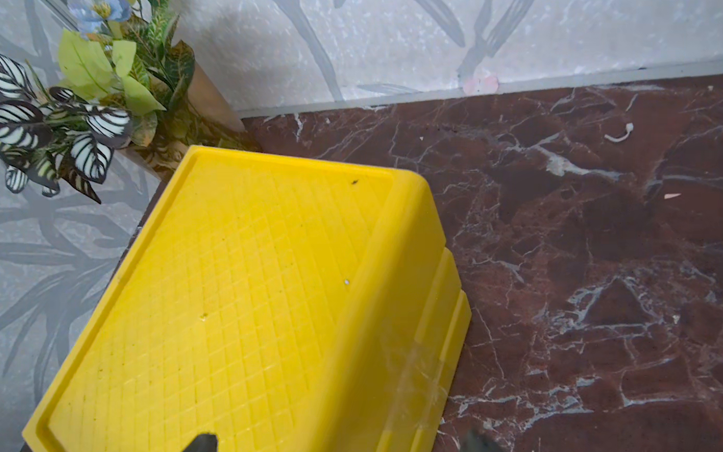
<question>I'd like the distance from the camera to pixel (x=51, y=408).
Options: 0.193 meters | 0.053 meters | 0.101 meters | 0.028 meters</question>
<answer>0.193 meters</answer>
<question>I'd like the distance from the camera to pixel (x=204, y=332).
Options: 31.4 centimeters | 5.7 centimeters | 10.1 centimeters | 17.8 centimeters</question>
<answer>17.8 centimeters</answer>
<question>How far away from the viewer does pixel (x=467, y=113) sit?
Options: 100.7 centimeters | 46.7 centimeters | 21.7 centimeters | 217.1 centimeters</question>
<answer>46.7 centimeters</answer>
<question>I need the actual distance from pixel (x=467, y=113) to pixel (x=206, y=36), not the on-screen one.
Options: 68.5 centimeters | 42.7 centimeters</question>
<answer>42.7 centimeters</answer>
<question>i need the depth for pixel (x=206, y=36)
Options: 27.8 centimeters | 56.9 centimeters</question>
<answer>56.9 centimeters</answer>
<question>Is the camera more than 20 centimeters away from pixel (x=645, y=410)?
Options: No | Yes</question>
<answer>Yes</answer>
